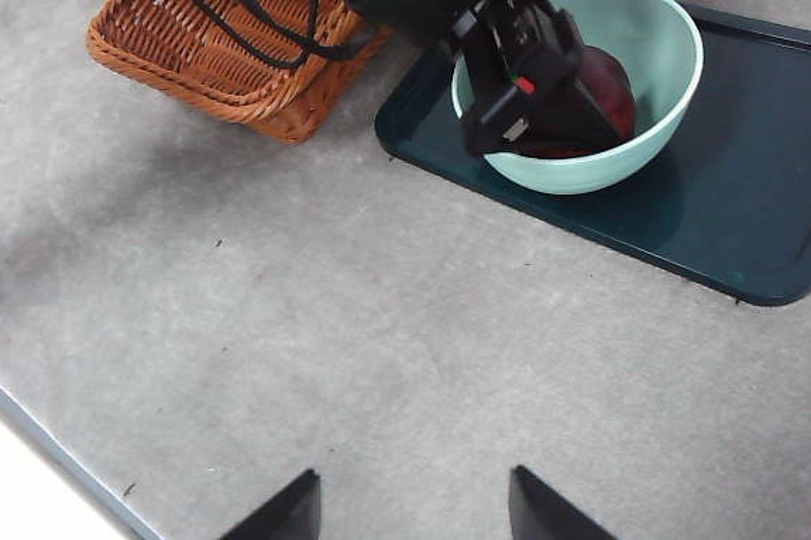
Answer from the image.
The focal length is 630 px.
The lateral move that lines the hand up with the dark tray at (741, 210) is 16.4 cm right.
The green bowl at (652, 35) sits 30.2 cm from the gripper's fingertips.
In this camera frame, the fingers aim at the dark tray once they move up.
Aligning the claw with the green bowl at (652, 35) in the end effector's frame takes 12.3 cm right and 9.7 cm up.
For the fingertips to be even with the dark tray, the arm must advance 21.6 cm.
